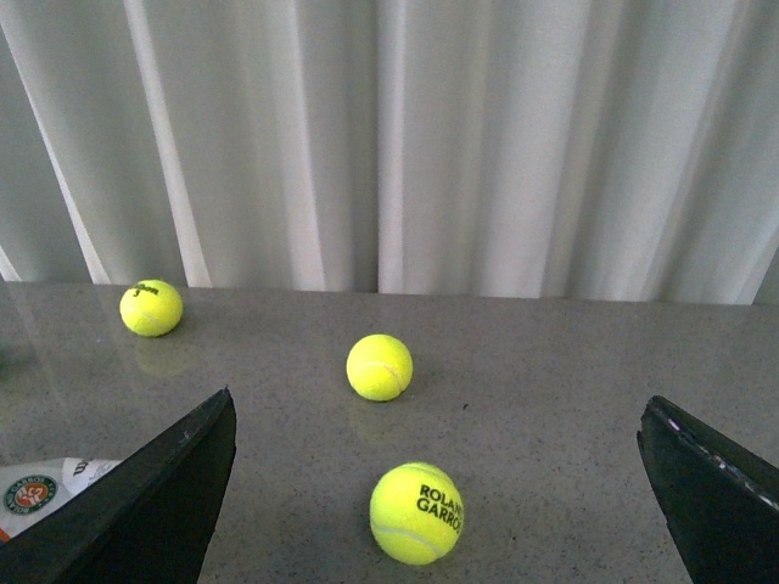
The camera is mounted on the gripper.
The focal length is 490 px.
<question>how much further forward from the gripper tips to the yellow-green ball seen at x=418, y=511</question>
<answer>130 millimetres.</answer>
<question>Based on the wrist camera, what up or down move of the end effector aligns it with the yellow-green ball seen at x=418, y=511?</question>
<answer>213 millimetres down.</answer>
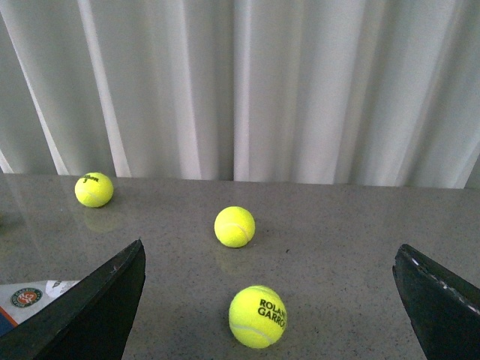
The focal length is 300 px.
<question>how much further forward from the gripper tips to the yellow-green ball seen at x=257, y=314</question>
<answer>131 millimetres.</answer>
<question>Based on the wrist camera, what up or down move of the end effector aligns it with the yellow-green ball seen at x=257, y=314?</question>
<answer>213 millimetres down.</answer>
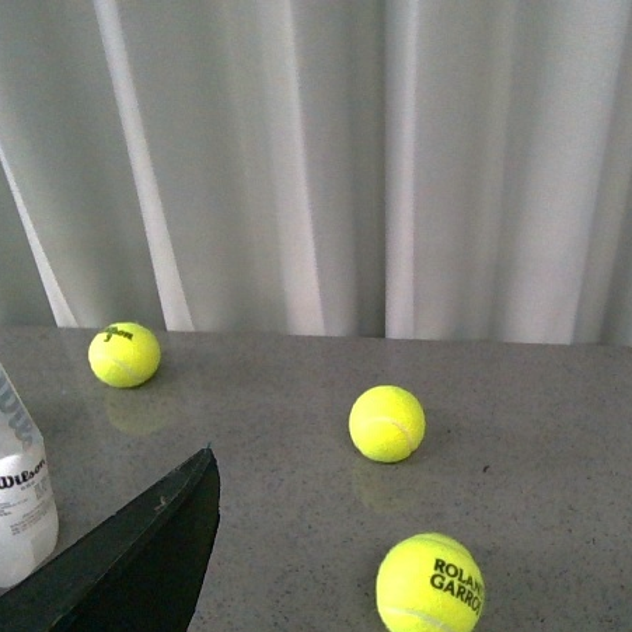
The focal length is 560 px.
<question>how much further forward from the gripper tips to the yellow-green ball seen at x=429, y=589</question>
<answer>130 millimetres.</answer>
<question>Based on the wrist camera, what up or down move of the end effector aligns it with the yellow-green ball seen at x=429, y=589?</question>
<answer>213 millimetres down.</answer>
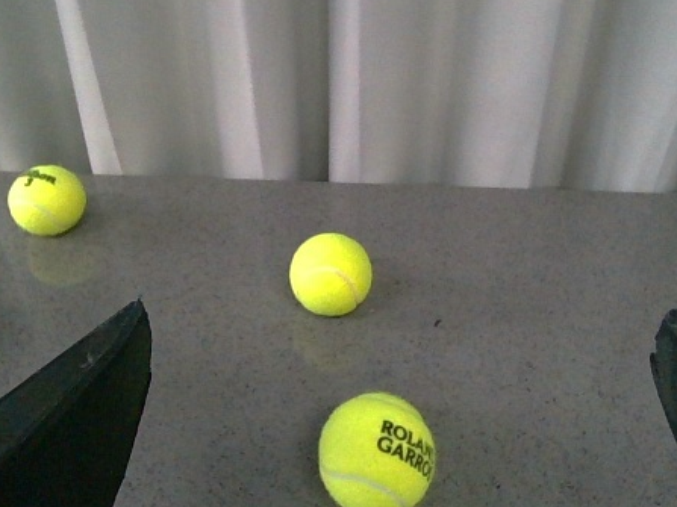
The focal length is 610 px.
<question>how much further forward from the gripper tips to the yellow-green ball seen at x=377, y=451</question>
<answer>131 millimetres.</answer>
<question>Based on the wrist camera, what up or down move of the end effector aligns it with the yellow-green ball seen at x=377, y=451?</question>
<answer>213 millimetres down.</answer>
